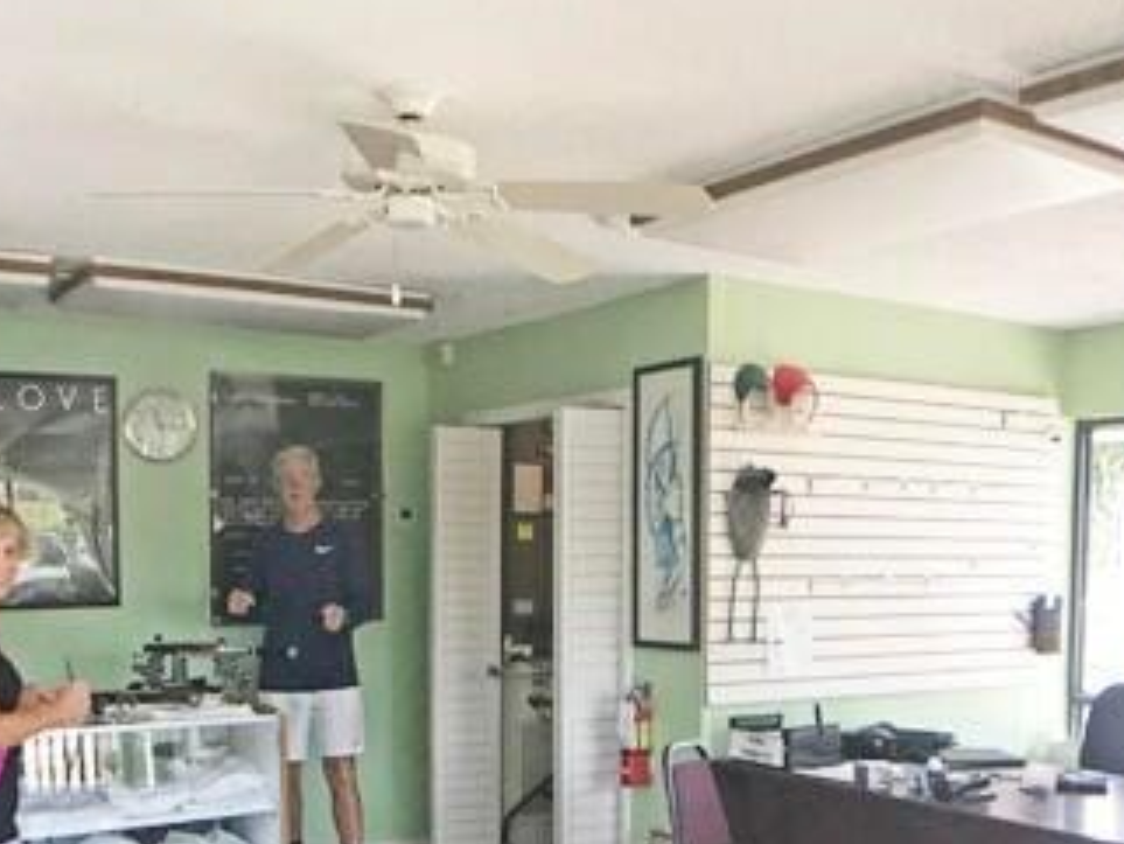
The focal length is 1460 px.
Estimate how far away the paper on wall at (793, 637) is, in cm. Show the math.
Edge pixels: (790, 603), (790, 678)
Physical size ≈ 29.3 cm
Size in the image = 678 − 603 = 75 px
Distance from the camera = focal length × physical size / size in the image = 1460 × 29.3 / 75 = 570.4 cm
